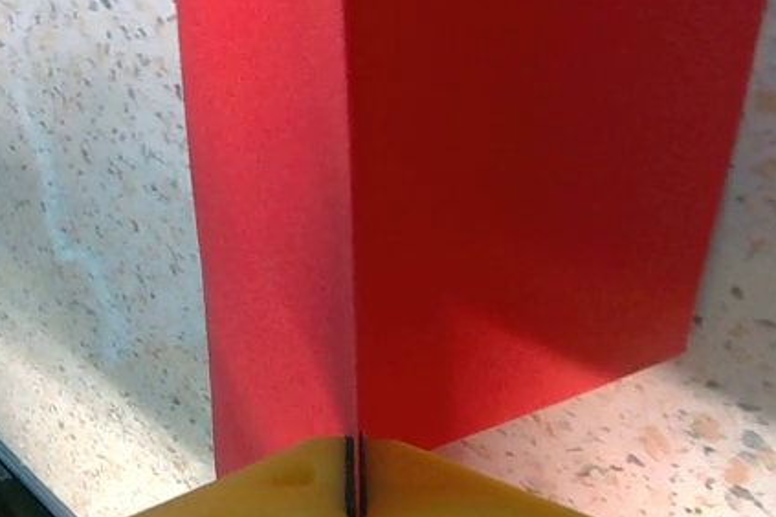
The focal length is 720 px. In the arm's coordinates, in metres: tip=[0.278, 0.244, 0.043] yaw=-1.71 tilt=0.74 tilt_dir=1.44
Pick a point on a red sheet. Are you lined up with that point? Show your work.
Red sheet: pixel (492, 90)
Spot straight below the gripper: (505, 343)
Offset right in the picture: about 0.011 m
Offset up in the picture: about 0.051 m
Picture right, in the arm's axes = (cos(yaw), sin(yaw)) = (cos(-1.71), sin(-1.71)) = (-0.139, -0.990)
Picture up, in the arm's axes = (-sin(yaw), cos(yaw)) = (0.990, -0.139)
Move = offset right * picture right + offset up * picture up = 0.011 * (-0.139, -0.990) + 0.051 * (0.990, -0.139) = (0.049, -0.018) m
New position = tip + move = (0.278, 0.244) + (0.049, -0.018) = (0.327, 0.226) m
Length of the move = sqrt(0.049^2 + (-0.018)^2) = 0.052 m
Lined up (within 0.02 m)? 0.052 >= 0.02, so no
